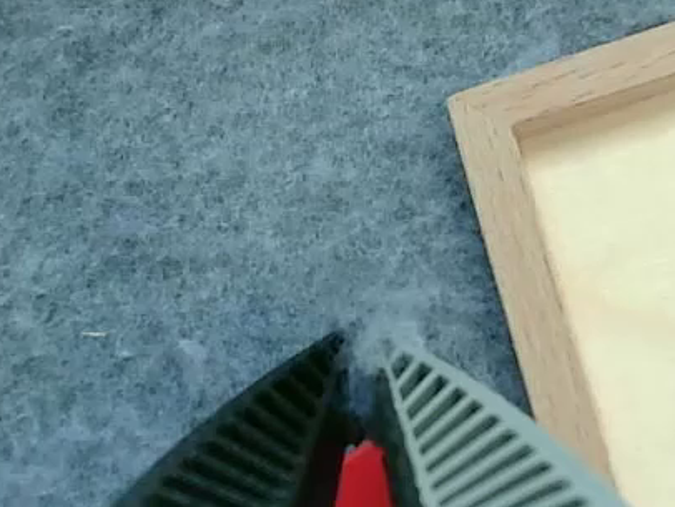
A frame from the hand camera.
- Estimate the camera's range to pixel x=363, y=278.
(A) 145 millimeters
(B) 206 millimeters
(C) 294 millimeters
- A
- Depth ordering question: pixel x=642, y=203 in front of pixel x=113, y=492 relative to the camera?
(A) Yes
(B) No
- A
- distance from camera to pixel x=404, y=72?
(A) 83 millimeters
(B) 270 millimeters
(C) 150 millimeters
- C
